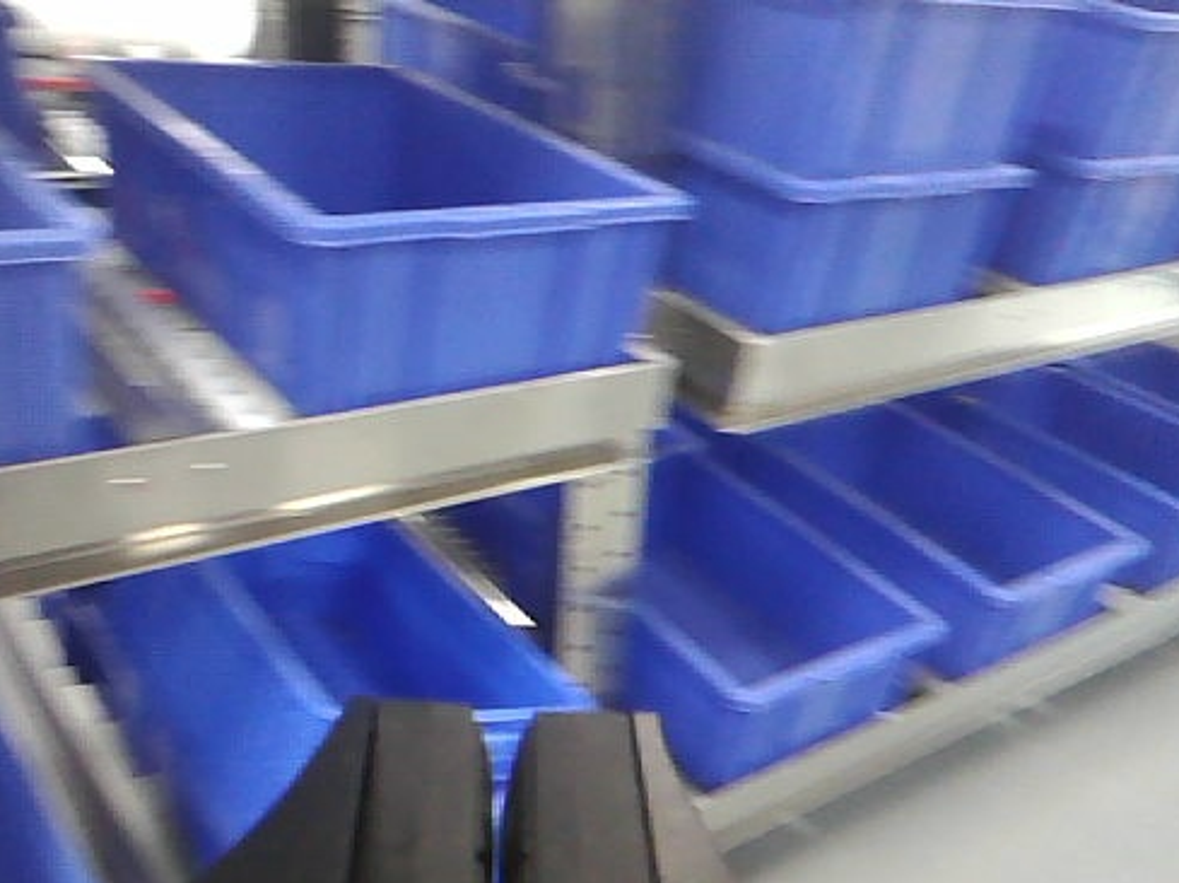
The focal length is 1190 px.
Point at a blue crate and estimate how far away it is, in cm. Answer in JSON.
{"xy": [372, 230], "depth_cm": 81.4}
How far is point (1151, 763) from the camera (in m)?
2.107
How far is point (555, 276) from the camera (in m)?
0.909
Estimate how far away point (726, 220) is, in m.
1.077
